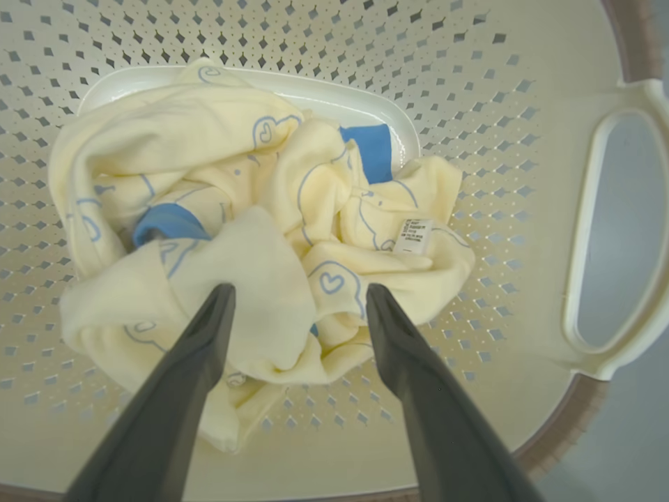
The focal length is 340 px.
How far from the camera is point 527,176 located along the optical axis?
0.16 metres

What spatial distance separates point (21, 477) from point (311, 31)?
0.775 feet

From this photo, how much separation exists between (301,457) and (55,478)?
8.9 cm

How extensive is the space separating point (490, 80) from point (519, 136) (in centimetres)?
3.0

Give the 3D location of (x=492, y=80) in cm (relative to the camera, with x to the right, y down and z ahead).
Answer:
(7.4, -8.1, 16.5)

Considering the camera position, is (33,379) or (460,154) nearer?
(33,379)

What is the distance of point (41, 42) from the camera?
149 millimetres

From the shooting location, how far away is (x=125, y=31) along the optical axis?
6.48 inches

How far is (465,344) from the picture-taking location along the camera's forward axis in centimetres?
17.8

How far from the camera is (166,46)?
17.8 centimetres

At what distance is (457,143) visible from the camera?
194mm

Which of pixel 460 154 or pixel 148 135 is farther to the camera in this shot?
pixel 460 154

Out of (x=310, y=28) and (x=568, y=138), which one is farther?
(x=310, y=28)

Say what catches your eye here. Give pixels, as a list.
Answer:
- clothes (247, 175)

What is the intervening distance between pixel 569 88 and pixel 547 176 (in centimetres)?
3.6

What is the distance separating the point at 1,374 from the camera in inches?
4.97

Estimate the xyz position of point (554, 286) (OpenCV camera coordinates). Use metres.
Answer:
(0.092, 0.015, 0.151)

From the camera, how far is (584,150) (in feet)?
0.47
